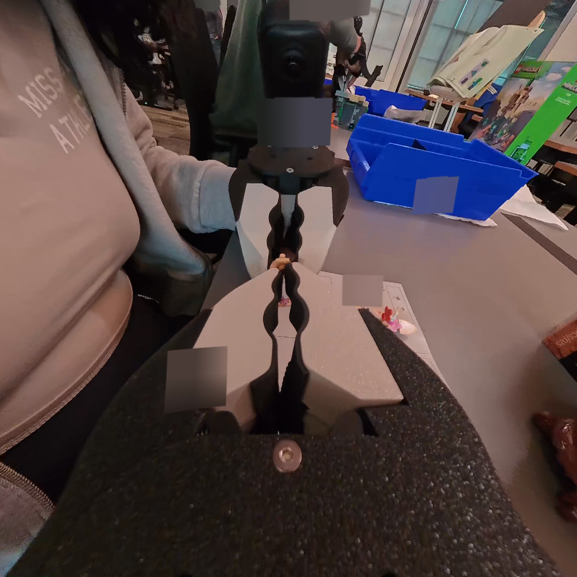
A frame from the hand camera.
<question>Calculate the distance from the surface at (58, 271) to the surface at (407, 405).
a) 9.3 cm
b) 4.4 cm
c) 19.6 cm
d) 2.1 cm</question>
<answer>c) 19.6 cm</answer>
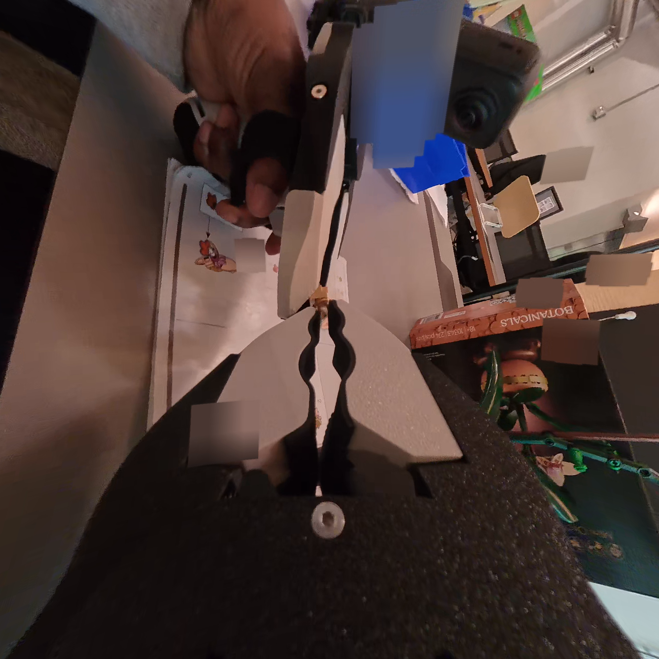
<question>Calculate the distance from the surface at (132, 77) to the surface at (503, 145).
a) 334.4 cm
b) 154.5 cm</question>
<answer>a) 334.4 cm</answer>
